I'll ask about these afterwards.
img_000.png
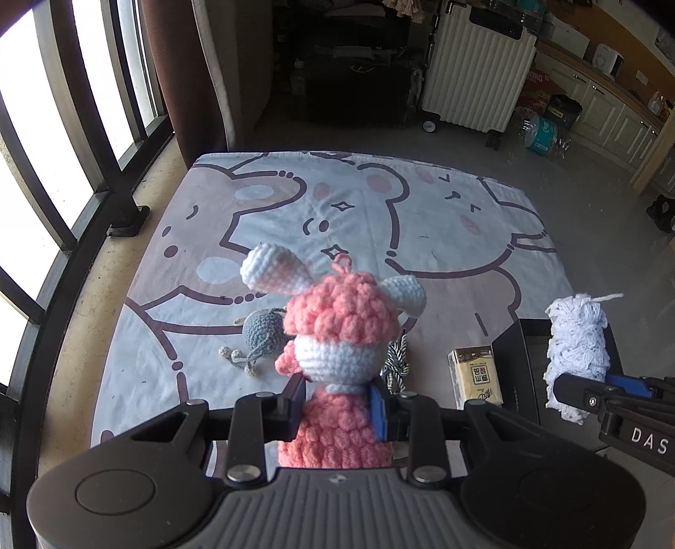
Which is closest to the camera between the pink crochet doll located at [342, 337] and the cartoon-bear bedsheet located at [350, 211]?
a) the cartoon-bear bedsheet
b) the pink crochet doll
b)
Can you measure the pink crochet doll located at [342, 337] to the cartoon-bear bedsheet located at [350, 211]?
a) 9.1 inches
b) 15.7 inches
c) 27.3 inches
b)
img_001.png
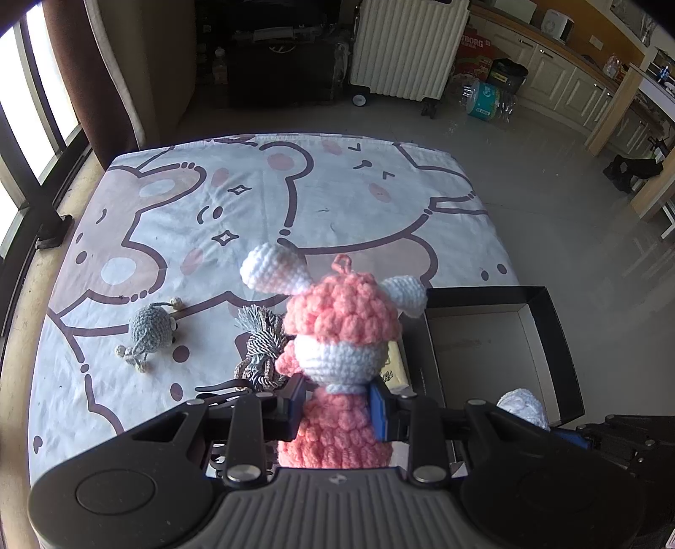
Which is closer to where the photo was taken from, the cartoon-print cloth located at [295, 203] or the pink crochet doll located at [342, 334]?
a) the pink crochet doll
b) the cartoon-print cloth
a)
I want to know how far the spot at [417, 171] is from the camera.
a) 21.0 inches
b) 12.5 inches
a)
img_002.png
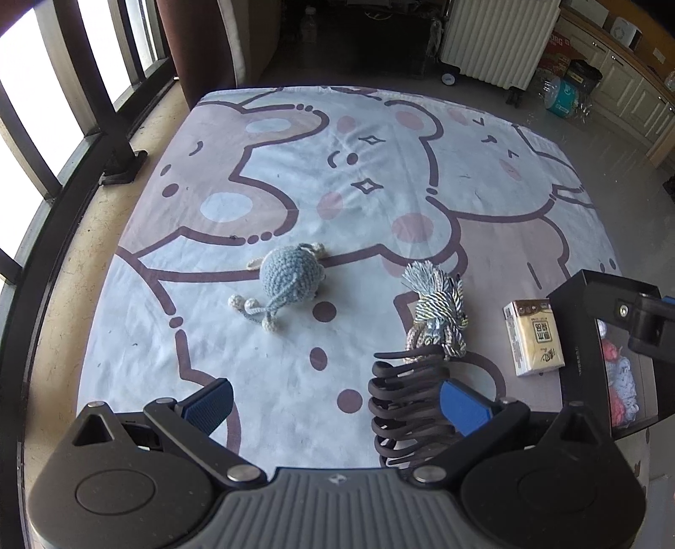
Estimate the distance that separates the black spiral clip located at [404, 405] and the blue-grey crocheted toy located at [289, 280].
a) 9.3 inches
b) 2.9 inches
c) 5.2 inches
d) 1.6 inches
c)
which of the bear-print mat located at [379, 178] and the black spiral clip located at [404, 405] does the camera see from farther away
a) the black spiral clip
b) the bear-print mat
b)
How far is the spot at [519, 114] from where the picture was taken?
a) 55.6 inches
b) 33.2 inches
b)
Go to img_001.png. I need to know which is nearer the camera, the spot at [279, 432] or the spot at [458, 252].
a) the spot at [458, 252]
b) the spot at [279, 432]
b)
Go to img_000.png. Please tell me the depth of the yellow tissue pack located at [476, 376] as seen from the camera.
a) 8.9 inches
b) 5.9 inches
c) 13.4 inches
c)
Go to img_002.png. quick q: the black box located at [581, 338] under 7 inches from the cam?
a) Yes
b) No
b)
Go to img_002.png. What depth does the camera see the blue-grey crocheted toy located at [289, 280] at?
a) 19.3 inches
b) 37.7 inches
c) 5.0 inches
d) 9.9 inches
d)
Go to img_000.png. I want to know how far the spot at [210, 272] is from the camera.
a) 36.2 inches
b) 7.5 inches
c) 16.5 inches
c)
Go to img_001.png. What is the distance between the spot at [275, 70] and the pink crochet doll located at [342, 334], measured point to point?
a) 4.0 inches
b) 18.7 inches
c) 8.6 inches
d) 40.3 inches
d)
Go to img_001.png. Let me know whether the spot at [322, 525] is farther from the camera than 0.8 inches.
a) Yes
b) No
a)
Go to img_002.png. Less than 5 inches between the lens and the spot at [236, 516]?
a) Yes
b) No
a)
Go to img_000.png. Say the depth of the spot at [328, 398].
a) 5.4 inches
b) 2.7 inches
a)
